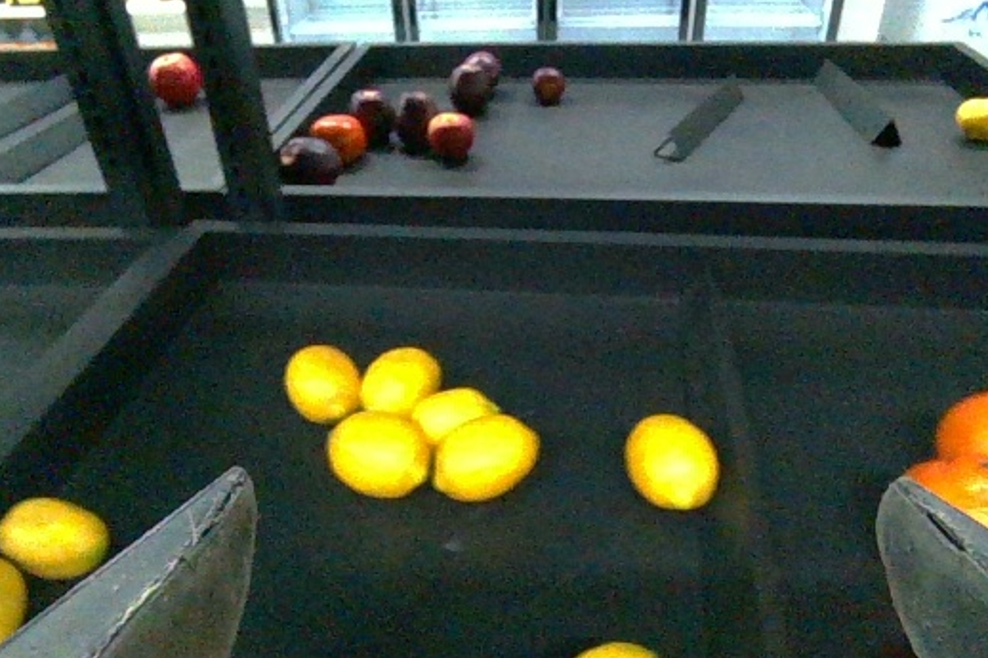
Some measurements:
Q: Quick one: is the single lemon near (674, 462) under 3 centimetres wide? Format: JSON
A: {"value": false}
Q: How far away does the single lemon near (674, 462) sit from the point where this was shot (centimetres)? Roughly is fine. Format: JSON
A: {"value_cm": 59}
